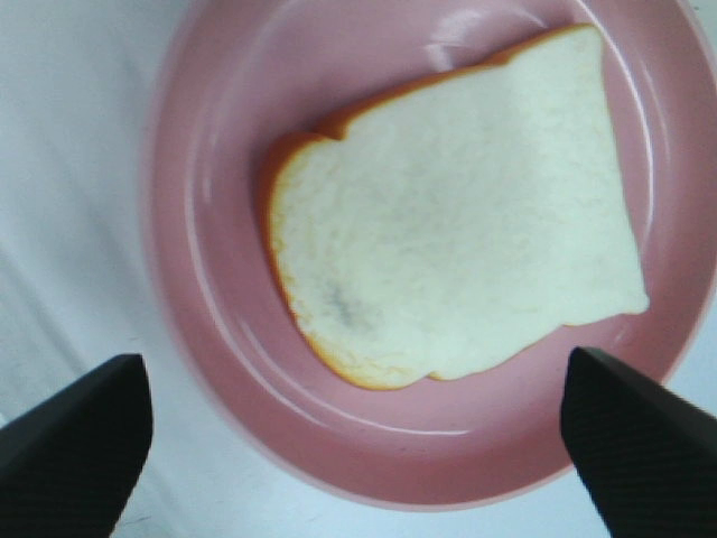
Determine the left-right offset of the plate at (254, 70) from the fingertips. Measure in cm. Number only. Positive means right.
-3.1

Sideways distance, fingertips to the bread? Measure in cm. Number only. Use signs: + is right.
+3.1

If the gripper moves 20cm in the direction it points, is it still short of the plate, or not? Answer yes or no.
no

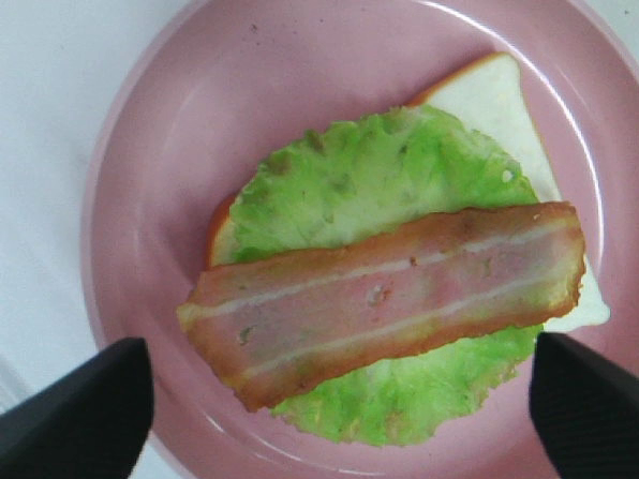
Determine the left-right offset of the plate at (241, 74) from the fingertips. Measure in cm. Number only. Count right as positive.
-3.3

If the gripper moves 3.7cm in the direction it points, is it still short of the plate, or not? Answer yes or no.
yes

